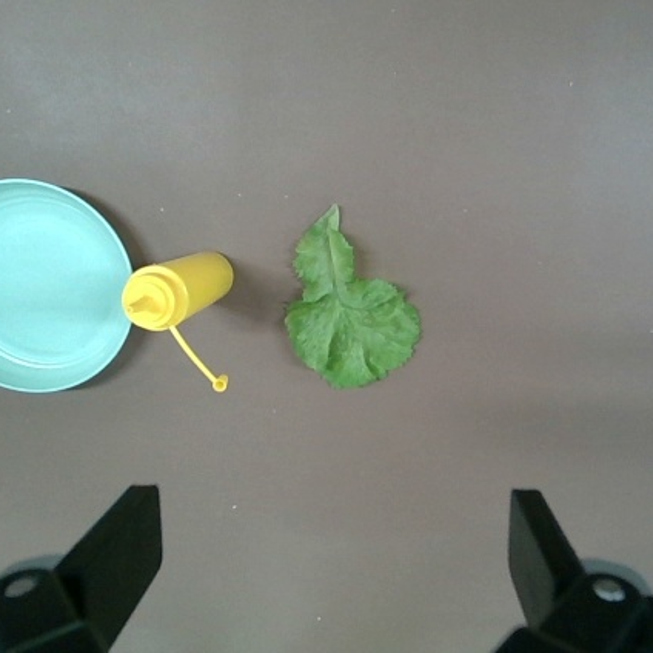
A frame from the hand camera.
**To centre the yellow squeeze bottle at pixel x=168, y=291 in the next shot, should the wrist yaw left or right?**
left

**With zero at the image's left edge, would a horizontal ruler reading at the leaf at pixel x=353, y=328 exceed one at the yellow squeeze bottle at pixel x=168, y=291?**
yes

